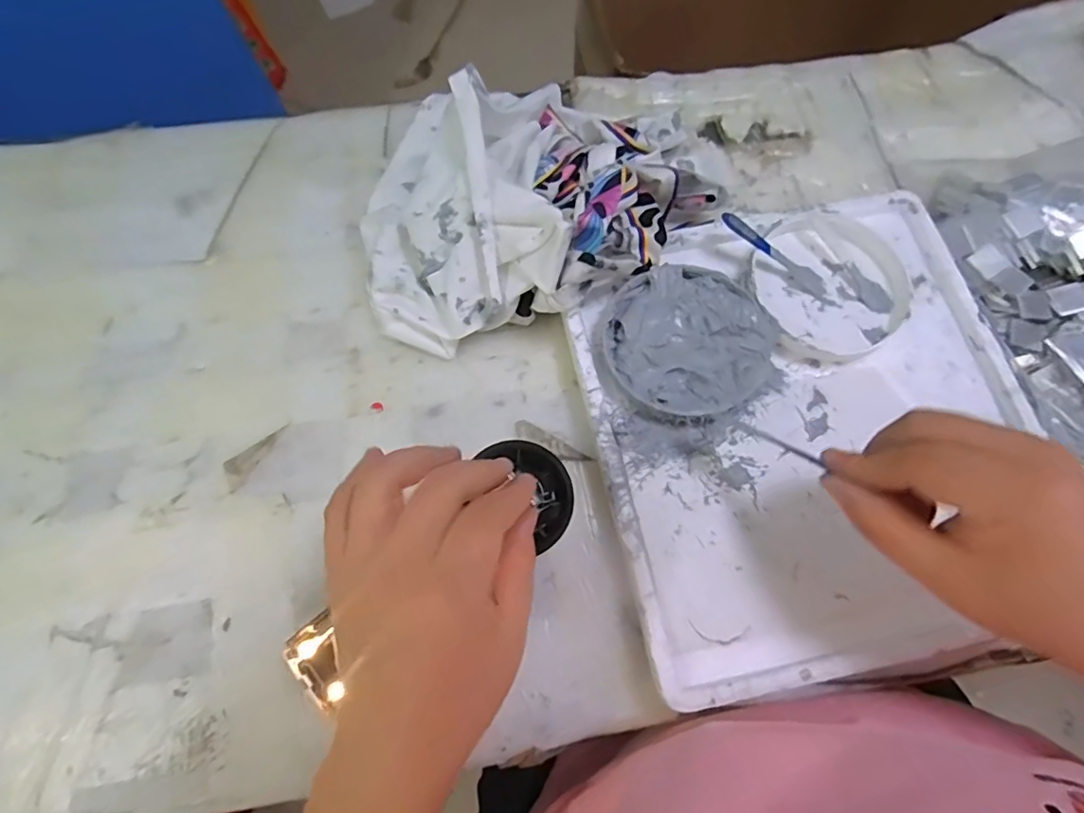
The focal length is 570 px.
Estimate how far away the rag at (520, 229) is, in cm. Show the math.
Opposite edges: (368, 202), (718, 202)
Real span ≈ 22.5 cm
Span in the image = 718 - 368 = 350 px
Distance from the camera = focal length * real span / span in the image = 570 * 22.5 / 350 = 36.6 cm
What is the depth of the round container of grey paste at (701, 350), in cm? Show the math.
Opposite edges: (599, 336), (780, 336)
Real span ≈ 11.0 cm
Span in the image = 780 - 599 = 181 px
Distance from the camera = focal length * real span / span in the image = 570 * 11.0 / 181 = 34.6 cm
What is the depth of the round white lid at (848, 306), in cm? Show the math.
Opposite edges: (751, 287), (913, 288)
Real span ≈ 10.5 cm
Span in the image = sqrt((913 - 751)^2 + (288 - 287)^2) = 162 px
Distance from the camera = focal length * real span / span in the image = 570 * 10.5 / 162 = 36.9 cm
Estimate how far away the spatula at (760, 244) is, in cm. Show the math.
Opposite edges: (726, 212), (823, 295)
Real span ≈ 8.3 cm
Span in the image = sqrt((823 - 726)^2 + (295 - 212)^2) = 128 px
Distance from the camera = focal length * real span / span in the image = 570 * 8.3 / 128 = 37.0 cm
